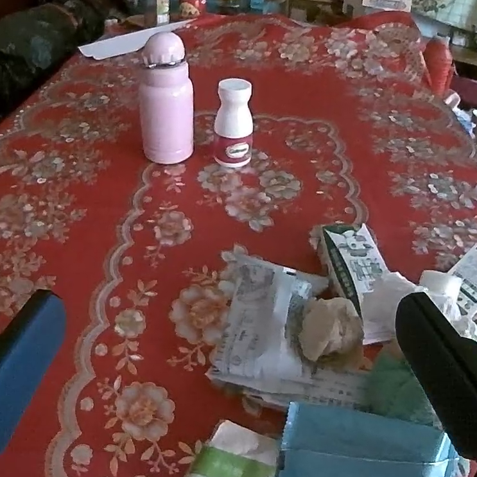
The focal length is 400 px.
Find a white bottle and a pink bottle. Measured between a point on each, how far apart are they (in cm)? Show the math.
White bottle: at (234, 122), depth ≈ 47.8 cm
Pink bottle: at (166, 103), depth ≈ 46.2 cm
Gap in the image plane ≈ 8.3 cm
Depth gap = 47.8 − 46.2 = 1.6 cm
Total distance = √(gap in the image plane² + depth gap²) = √(8.3² + 1.6²) = 8.5 cm
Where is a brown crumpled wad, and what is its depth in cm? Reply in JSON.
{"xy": [327, 325], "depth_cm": 26.9}
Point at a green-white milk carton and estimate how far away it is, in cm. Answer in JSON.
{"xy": [352, 257], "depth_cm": 34.1}
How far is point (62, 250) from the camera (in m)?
0.384
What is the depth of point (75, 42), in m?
1.025
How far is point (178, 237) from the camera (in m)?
0.408
